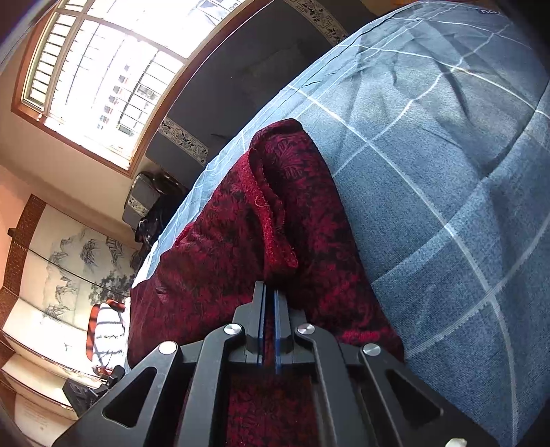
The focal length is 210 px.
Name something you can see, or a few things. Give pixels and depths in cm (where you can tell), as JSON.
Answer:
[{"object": "painted folding screen", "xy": [68, 261]}, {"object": "garment", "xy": [303, 220], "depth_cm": 10.8}, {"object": "striped cloth", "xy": [102, 330]}, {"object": "bedcover", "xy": [447, 172], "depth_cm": 7.9}]

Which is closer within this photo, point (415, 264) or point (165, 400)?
point (165, 400)

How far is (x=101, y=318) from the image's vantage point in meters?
1.15

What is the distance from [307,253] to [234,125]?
1136 mm

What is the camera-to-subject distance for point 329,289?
9.2 centimetres

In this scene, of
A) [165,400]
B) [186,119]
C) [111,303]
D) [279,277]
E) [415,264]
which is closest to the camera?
[165,400]

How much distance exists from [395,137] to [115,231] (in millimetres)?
2354

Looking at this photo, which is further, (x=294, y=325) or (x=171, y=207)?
(x=171, y=207)

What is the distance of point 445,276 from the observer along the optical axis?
0.07 m

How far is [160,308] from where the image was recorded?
0.18 m

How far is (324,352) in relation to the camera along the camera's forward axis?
62mm

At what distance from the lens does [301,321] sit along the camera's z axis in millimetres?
86

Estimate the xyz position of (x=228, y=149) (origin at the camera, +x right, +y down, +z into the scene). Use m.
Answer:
(-0.086, -0.159, 0.371)

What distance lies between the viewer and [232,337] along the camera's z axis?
7.3 centimetres

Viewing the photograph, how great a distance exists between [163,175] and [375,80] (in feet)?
5.25

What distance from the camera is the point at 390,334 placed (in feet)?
0.24

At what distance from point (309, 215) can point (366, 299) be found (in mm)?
50

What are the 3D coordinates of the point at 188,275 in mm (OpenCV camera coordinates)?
(-70, 34, 160)
